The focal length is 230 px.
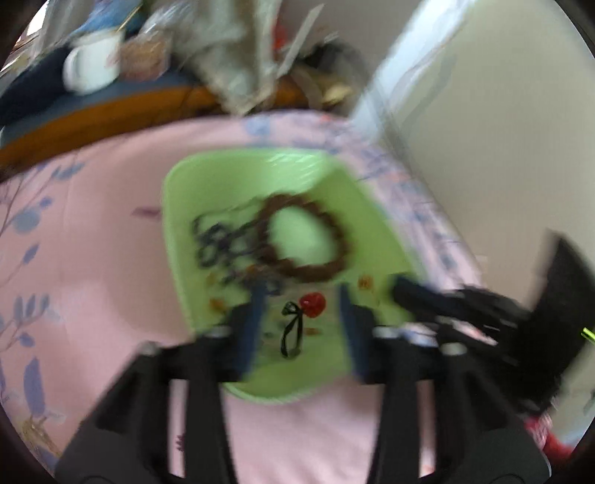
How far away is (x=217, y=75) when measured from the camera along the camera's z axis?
0.822 ft

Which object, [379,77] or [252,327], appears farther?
[379,77]

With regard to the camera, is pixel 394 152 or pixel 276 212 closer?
pixel 276 212

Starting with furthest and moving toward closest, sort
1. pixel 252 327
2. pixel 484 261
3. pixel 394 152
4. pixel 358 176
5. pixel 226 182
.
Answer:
pixel 394 152
pixel 484 261
pixel 358 176
pixel 226 182
pixel 252 327

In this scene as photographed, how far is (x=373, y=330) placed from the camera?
8.2cm

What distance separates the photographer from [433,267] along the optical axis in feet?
0.879

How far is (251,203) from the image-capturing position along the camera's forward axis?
0.203m

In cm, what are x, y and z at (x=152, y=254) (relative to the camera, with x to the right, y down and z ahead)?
(-11.6, 1.5, 15.1)

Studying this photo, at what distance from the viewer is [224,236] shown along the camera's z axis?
17.6cm

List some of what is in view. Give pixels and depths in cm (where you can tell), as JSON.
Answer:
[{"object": "green tray", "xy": [175, 238], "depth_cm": 12.1}, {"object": "brown bead bracelet", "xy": [309, 238]}]

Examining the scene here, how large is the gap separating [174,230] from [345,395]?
0.168m

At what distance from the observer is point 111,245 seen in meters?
0.138

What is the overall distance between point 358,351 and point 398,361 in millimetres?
15

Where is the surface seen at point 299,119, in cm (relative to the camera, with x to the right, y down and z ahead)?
(-0.4, -19.4, 35.0)

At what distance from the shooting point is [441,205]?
1.438ft

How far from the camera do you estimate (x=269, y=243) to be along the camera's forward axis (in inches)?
7.06

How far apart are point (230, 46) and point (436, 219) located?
421 millimetres

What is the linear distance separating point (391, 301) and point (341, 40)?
1.517 ft
